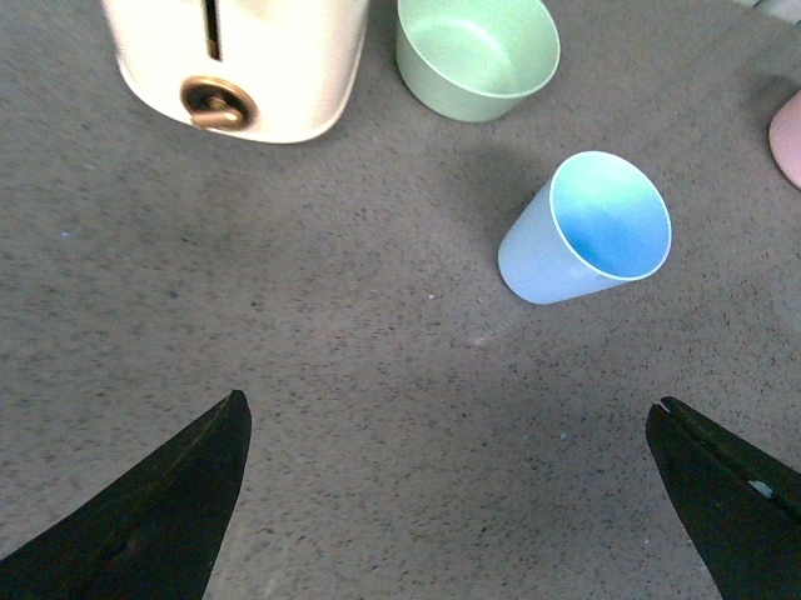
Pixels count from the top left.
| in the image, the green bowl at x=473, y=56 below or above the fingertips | above |
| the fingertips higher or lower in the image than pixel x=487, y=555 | higher |
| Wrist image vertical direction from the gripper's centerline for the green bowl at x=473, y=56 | up |
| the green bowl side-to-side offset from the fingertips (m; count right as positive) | +0.049 |
